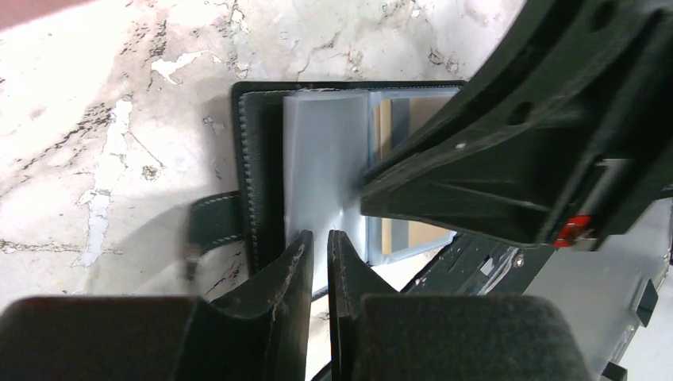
Does the gap between the lens and pixel (x=94, y=187) exceed 20 cm? Answer: no
the depth at pixel (x=159, y=273)? (Unit: cm) Answer: 13.7 cm
How far does pixel (x=128, y=143) lie from the point of view of this shot? (Unit: cm) Answer: 12.1 cm
How far away does pixel (x=516, y=168) sit from the point where this was shot? (Unit: cm) Answer: 13.5 cm
Can you see whether pixel (x=524, y=140) or pixel (x=626, y=338) is farther from the camera? Answer: pixel (x=626, y=338)
distance from camera to pixel (x=428, y=125)? (Unit: cm) Answer: 15.2 cm
how far away is pixel (x=159, y=273) from pixel (x=516, y=168)
(Unit: cm) Answer: 14.8 cm
